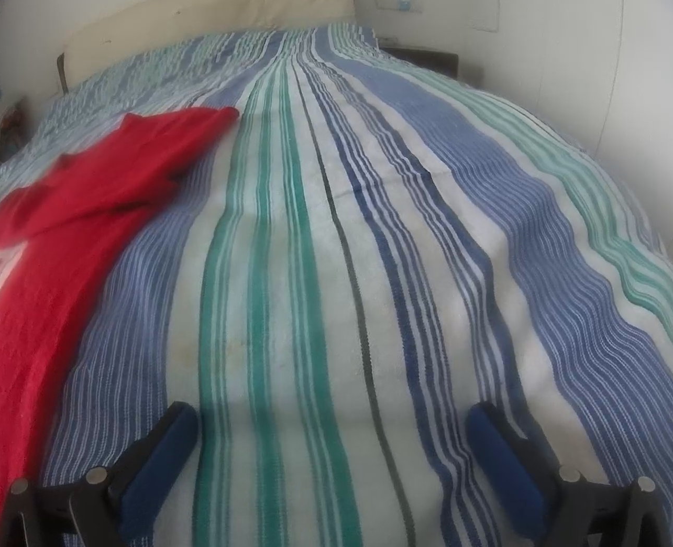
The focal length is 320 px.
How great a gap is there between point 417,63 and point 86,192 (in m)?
1.450

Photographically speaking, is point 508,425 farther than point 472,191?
No

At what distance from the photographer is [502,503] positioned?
6.1 cm

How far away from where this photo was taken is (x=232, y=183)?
0.649ft

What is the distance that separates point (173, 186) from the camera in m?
0.199

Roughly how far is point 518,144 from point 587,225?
0.086 meters

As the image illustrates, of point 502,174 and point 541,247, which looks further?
point 502,174

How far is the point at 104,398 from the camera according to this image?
92 millimetres

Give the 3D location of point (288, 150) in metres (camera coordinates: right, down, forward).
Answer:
(-0.033, -0.089, 0.219)

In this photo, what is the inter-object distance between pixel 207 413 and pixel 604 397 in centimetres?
14.1

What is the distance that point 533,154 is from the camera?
0.191m

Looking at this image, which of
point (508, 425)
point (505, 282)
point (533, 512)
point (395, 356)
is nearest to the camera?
point (533, 512)

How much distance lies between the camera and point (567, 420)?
3.12 inches

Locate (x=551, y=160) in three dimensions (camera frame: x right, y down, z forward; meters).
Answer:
(0.154, -0.087, 0.187)

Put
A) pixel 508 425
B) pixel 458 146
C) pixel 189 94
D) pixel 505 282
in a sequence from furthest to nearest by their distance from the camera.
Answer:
1. pixel 189 94
2. pixel 458 146
3. pixel 505 282
4. pixel 508 425

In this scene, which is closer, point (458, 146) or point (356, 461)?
point (356, 461)

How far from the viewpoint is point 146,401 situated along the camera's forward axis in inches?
3.66

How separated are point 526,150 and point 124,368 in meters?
0.270

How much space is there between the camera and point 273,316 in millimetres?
116

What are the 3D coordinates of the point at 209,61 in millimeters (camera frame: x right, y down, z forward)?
(-492, -868, 1021)

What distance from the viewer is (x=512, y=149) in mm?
196

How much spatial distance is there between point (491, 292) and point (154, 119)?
0.385m

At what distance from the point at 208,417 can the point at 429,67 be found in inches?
62.15
